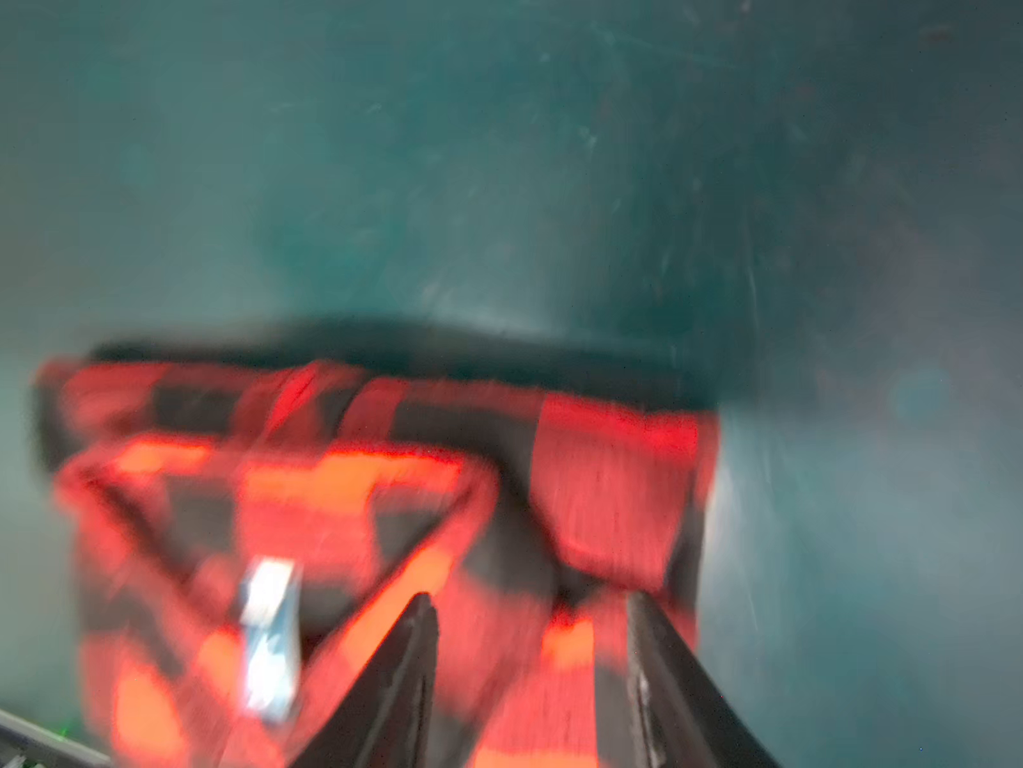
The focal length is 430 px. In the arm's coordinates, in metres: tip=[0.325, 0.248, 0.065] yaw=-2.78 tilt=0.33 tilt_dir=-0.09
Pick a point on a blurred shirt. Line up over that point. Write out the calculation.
Blurred shirt: pixel (360, 498)
Where the gripper would land: (541, 532)
Error right in the picture ≈ -0.049 m
Error up in the picture ≈ 0.008 m
Picture right, in the arm's axes = (cos(yaw), sin(yaw)) = (cos(-2.78), sin(-2.78)) = (-0.935, -0.354)
Picture up, in the arm's axes = (-sin(yaw), cos(yaw)) = (0.354, -0.935)
Move = error right * picture right + error up * picture up = -0.049 * (-0.935, -0.354) + 0.008 * (0.354, -0.935) = (0.049, 0.010) m
New position = tip + move = (0.325, 0.248) + (0.049, 0.010) = (0.374, 0.258) m
Distance to move = sqrt(0.049^2 + 0.010^2) = 0.050 m
Already lined up (within 0.02 m)? 0.050 >= 0.02, so no
